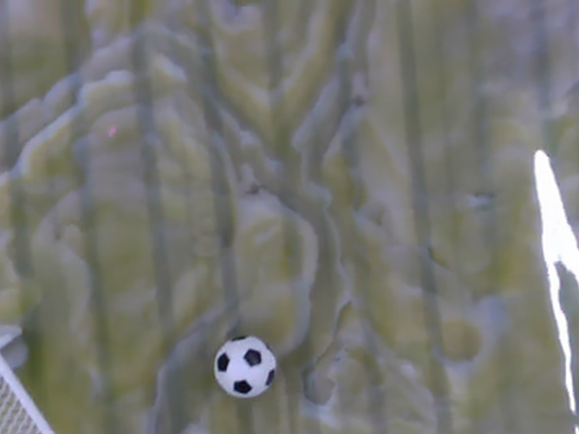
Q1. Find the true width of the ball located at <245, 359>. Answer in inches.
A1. 1.3

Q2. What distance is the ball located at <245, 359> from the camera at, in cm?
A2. 41.1

